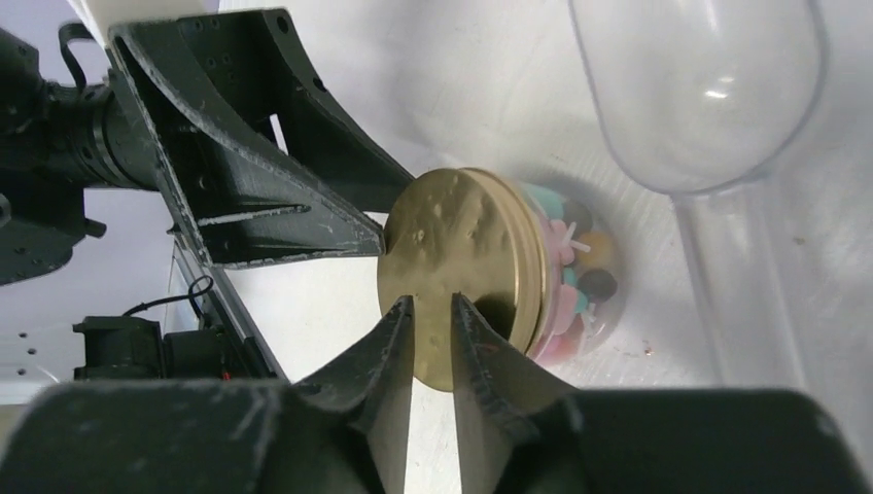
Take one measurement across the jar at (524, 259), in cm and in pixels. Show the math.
Actual span ~ 10.2 cm
Edge pixels: (379, 296), (612, 237)
Apparent span = sqrt((612 - 379)**2 + (296 - 237)**2) = 240 px
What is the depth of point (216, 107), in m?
0.164
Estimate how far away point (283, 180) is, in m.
0.172
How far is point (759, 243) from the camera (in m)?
0.148
